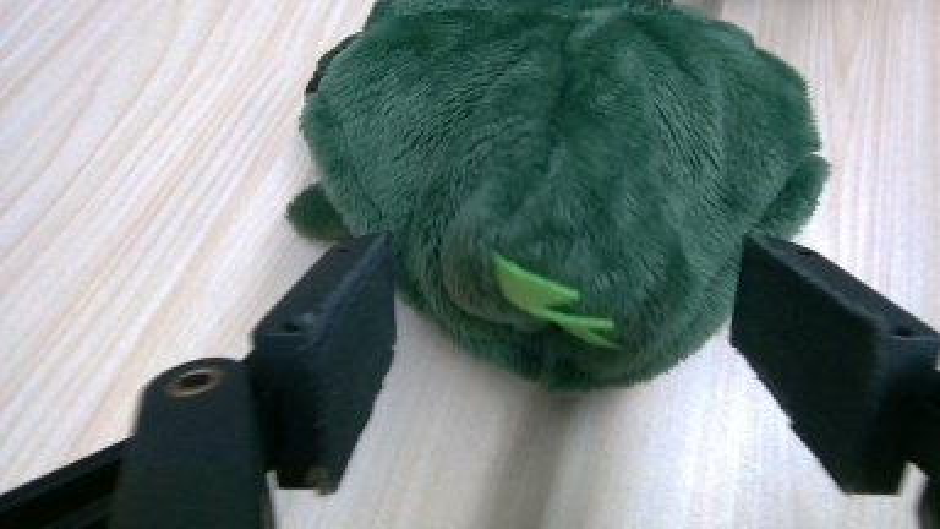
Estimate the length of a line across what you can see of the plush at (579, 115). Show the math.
Real size ≈ 11.1 cm
Edges: (434, 321), (661, 1)
Size in the image = √((661 - 434)² + (321 - 1)²) = 392 px
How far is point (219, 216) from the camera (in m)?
0.197
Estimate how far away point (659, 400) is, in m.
0.170
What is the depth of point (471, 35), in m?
0.148
